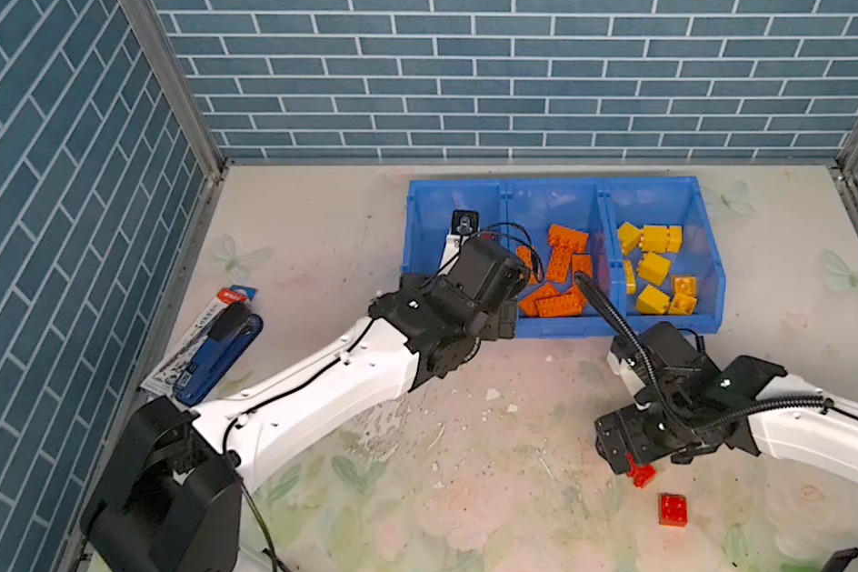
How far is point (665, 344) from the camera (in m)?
0.692
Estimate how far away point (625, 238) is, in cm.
109.7
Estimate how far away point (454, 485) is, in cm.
87.3
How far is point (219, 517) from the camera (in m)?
0.431
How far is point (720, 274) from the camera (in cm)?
95.3
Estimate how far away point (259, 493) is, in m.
0.867
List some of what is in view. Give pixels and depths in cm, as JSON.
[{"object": "red lego brick small lone", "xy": [673, 510], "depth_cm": 83.2}]
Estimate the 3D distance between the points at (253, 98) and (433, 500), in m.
0.742
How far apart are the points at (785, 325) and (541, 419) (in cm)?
41.5
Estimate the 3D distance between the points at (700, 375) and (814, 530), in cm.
34.4
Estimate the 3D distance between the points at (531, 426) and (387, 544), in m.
0.235
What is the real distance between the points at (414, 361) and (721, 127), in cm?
86.3
